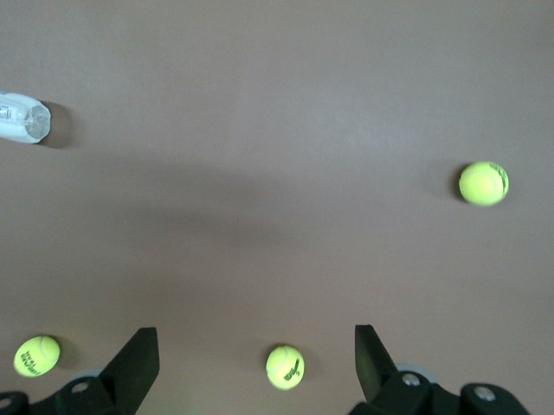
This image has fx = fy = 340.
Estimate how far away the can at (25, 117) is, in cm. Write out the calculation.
Real span ≈ 7.3 cm
Opposite edges: (25, 96), (25, 143)
Span in pixels = 143 - 96 = 47 px
Depth = focal length · real span / span in pixels = 340 · 7.3 / 47 = 52.8 cm
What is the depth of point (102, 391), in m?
0.102
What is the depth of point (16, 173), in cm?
59.0
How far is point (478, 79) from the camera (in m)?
0.519
